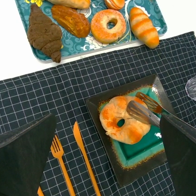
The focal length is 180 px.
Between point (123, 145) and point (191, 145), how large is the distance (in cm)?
32.3

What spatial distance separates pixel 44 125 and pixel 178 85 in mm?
429

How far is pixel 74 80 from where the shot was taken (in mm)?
417

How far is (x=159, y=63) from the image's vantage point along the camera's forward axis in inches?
18.77

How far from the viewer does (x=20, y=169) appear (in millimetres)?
94

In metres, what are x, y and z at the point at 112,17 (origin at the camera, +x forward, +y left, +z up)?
(0.436, -0.035, 0.201)

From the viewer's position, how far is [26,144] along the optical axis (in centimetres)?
9.9

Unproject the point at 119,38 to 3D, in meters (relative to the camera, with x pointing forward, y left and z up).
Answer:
(0.466, -0.058, 0.159)

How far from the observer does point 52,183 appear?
364mm

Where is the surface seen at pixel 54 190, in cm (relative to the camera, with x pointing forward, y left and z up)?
(36.2, 8.7, -18.6)

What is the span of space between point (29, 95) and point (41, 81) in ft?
0.130

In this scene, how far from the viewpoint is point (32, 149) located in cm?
10.7

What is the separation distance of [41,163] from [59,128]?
0.893 ft

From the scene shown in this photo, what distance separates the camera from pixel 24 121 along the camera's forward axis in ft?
1.244

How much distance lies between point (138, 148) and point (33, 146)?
0.337 m

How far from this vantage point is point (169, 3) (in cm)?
53.6

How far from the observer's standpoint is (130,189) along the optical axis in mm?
389

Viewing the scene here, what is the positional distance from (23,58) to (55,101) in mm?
119

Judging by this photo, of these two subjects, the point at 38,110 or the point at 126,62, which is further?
the point at 126,62

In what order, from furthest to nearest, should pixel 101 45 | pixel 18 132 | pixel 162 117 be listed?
pixel 101 45 > pixel 162 117 > pixel 18 132

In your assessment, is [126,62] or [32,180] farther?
[126,62]

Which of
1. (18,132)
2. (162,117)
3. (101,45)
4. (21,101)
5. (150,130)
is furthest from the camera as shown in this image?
(101,45)

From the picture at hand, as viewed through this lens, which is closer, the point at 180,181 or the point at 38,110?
the point at 180,181
